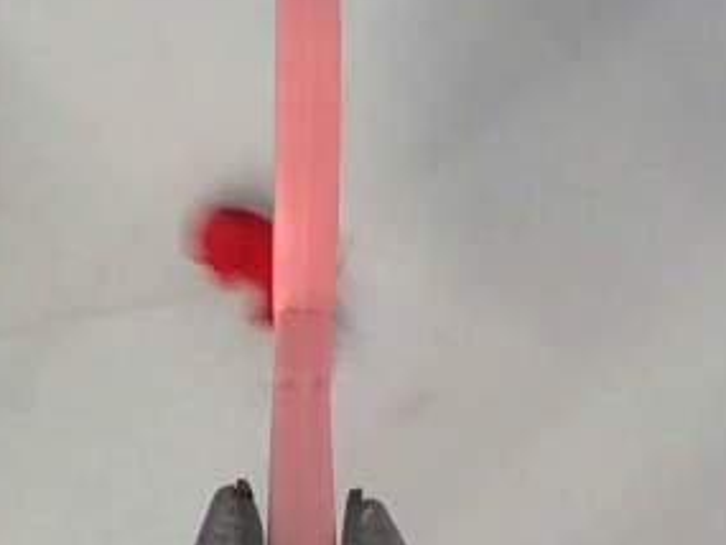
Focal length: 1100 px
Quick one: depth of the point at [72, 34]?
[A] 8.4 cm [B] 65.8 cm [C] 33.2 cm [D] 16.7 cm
[C] 33.2 cm
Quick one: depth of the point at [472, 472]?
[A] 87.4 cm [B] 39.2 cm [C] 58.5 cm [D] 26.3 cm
[B] 39.2 cm
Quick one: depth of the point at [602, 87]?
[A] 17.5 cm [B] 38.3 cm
[B] 38.3 cm
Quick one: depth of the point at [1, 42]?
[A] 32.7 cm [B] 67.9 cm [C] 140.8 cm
[A] 32.7 cm
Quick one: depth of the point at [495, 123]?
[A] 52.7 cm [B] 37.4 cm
[B] 37.4 cm
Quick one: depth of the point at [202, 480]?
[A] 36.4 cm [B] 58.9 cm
[A] 36.4 cm
